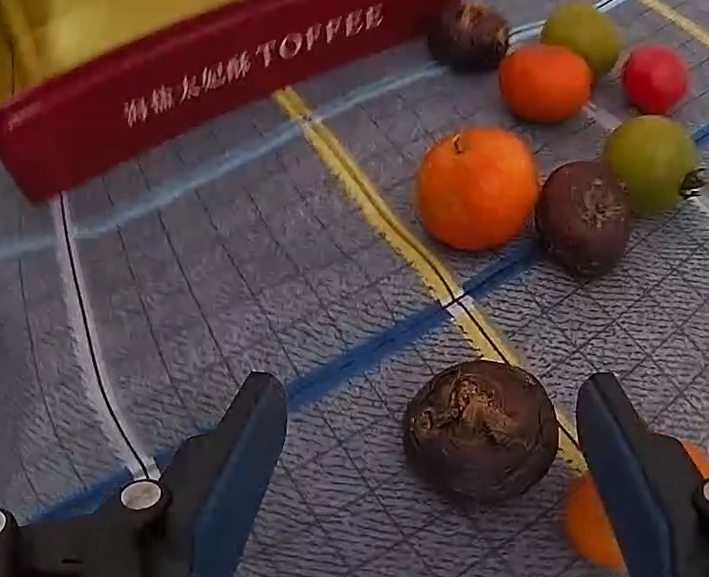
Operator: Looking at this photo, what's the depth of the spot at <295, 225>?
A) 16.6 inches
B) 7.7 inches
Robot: B) 7.7 inches
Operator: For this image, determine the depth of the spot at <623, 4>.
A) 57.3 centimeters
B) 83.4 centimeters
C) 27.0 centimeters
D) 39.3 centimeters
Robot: C) 27.0 centimeters
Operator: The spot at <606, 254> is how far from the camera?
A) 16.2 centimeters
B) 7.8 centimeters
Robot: A) 16.2 centimeters
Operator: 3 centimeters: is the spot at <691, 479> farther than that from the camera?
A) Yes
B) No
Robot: A) Yes
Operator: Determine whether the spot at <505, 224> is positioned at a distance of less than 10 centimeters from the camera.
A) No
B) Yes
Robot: A) No
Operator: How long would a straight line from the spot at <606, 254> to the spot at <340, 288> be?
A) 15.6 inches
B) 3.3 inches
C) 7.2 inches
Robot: B) 3.3 inches
